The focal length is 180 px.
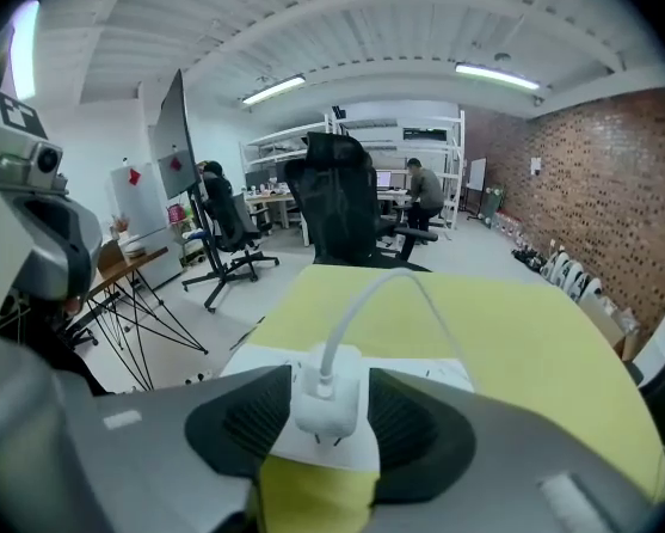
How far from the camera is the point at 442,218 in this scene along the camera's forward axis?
12.338 ft

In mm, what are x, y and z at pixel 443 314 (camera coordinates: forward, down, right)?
(228, 67, 159)

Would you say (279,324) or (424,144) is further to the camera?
(424,144)

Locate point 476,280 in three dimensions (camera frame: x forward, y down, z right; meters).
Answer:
(0.298, 0.023, 0.284)

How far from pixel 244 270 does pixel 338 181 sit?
166.3 cm

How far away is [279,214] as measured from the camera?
145.13 inches

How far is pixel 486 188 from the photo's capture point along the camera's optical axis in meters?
3.538

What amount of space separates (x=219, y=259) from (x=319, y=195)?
51.99 inches

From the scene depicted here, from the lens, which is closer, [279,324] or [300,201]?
[279,324]

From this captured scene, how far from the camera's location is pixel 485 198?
3588 mm

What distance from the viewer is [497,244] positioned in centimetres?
245.2

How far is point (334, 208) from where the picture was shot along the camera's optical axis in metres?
0.846

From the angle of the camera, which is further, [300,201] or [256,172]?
[256,172]

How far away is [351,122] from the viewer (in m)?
2.539

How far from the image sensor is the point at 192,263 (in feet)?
7.787

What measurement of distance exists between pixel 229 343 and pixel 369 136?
5.656 meters

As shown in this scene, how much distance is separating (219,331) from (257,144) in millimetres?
3835
